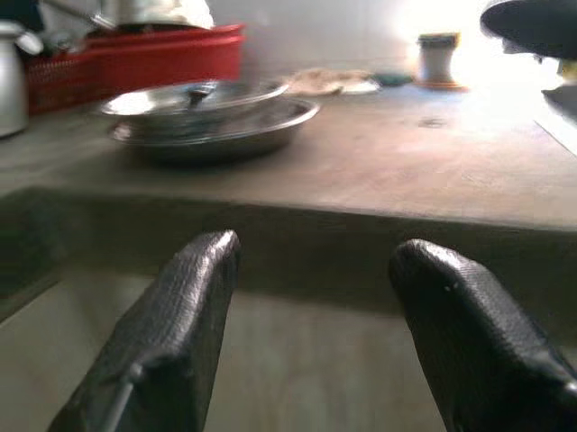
shallower of point (442, 201) and point (14, 196) = point (442, 201)
point (86, 150) depth (from camera) (inches) = 14
depth to point (96, 187) (inches) = 11
